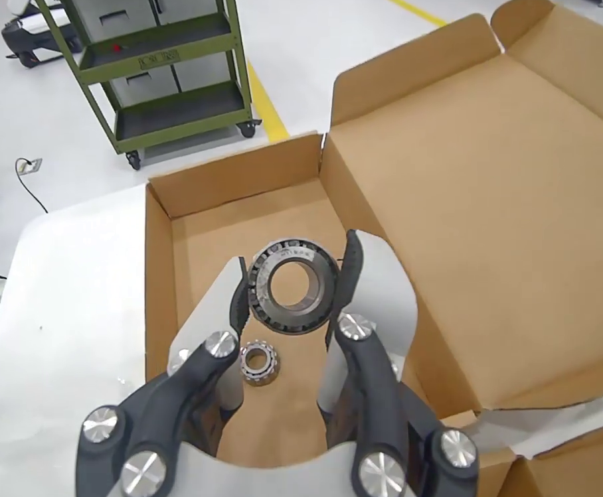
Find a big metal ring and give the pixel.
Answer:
(294, 320)

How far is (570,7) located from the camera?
222.2 centimetres

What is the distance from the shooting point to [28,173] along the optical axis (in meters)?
1.51

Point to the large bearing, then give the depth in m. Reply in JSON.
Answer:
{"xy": [294, 251], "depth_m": 0.128}

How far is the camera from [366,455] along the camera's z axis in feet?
0.19

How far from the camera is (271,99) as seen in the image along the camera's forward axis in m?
1.74

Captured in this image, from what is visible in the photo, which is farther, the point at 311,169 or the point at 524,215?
the point at 311,169

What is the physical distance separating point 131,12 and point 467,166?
1.62 m

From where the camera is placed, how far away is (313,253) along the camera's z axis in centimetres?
12.9

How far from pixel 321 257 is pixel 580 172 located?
0.800 ft

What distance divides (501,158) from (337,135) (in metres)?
0.16

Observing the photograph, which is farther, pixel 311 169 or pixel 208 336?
pixel 311 169

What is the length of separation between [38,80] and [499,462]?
3277 millimetres

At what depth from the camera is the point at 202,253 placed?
0.36m

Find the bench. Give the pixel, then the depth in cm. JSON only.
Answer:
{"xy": [76, 294], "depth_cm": 34.9}

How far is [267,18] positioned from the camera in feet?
8.07

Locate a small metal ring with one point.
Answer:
(259, 365)

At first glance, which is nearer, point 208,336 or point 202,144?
point 208,336

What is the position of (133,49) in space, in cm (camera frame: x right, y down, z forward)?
(-68.7, -81.2, 122.9)

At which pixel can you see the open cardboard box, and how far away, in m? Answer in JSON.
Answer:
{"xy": [158, 294], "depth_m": 0.283}

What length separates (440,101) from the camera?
0.33 m

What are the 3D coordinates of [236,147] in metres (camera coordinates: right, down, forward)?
(-0.318, -0.480, 1.500)
